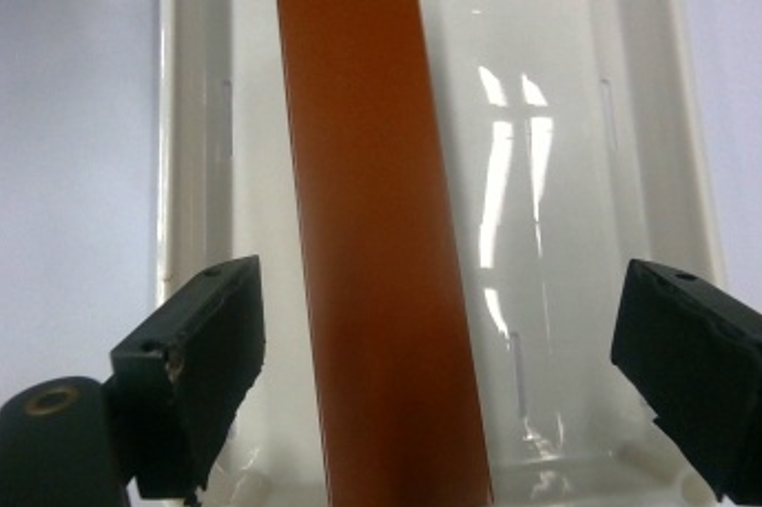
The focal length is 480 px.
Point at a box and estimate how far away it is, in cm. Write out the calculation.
Position in the image: (377, 275)
Endpoints: (304, 266), (456, 247)
Size in pixels = √((456 − 304)² + (266 − 247)²) = 153 px
Physical size ≈ 4.7 cm
Depth = focal length × physical size ÷ size in pixels = 480 × 4.7 ÷ 153 = 14.7 cm
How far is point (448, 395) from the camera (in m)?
0.146
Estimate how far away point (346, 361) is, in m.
0.145
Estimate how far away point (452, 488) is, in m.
0.142
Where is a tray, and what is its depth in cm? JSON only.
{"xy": [588, 222], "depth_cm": 21.5}
